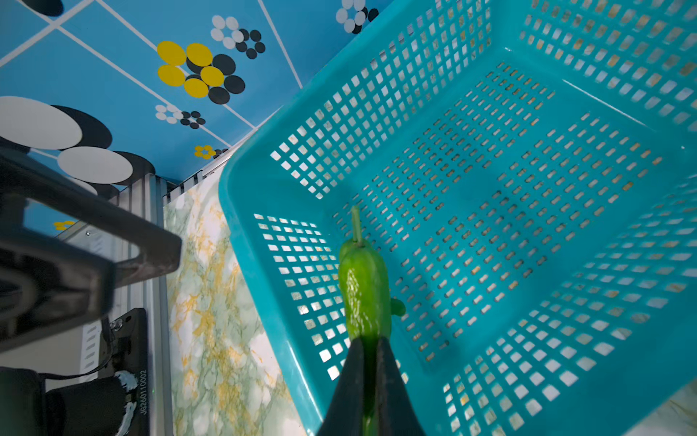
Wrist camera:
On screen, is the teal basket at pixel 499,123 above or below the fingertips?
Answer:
In the photo, the teal basket at pixel 499,123 is above the fingertips.
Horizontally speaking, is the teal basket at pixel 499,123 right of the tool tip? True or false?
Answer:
True.
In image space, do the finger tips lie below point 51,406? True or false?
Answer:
False.
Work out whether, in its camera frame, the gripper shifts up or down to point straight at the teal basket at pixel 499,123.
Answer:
The gripper should go up.
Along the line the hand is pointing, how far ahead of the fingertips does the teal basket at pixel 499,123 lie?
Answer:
Roughly 20.0 centimeters.
